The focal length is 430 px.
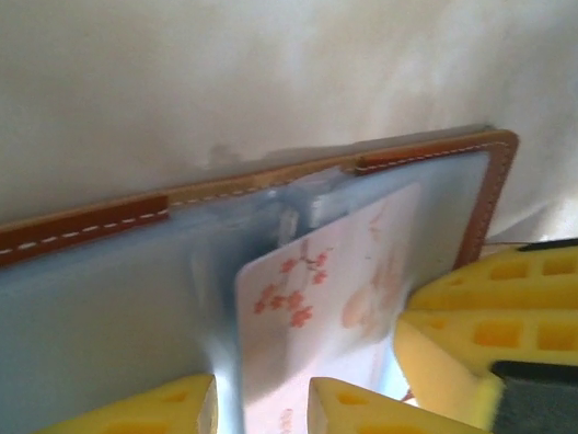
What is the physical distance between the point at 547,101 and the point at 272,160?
3.69 inches

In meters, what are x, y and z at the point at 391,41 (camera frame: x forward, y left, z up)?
(0.086, -0.020, 0.034)

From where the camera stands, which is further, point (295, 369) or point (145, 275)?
point (295, 369)

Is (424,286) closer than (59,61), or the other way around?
(59,61)

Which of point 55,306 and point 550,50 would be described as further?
point 550,50

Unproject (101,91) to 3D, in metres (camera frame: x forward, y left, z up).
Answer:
(0.060, 0.027, 0.018)

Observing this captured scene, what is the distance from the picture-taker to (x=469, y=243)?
13.9 cm

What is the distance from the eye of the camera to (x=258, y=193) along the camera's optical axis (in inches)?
3.13

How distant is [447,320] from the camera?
0.12 m

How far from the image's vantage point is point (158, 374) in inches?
3.20

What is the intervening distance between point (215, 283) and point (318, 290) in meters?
0.03

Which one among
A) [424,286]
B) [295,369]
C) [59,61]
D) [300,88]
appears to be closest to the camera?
[59,61]

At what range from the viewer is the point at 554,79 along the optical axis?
12.7 centimetres

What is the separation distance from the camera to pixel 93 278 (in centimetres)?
6.7

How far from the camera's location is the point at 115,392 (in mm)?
78

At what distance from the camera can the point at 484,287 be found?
0.12 metres

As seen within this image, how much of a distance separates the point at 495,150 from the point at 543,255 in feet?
0.11

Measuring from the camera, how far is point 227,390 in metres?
0.09

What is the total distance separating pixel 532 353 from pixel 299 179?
0.206ft

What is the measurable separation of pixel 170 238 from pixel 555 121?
126mm

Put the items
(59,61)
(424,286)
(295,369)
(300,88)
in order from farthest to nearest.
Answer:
(424,286)
(295,369)
(300,88)
(59,61)

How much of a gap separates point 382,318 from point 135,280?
7.8 cm

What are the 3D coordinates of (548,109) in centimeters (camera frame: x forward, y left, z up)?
(13.3, -7.6, 3.2)
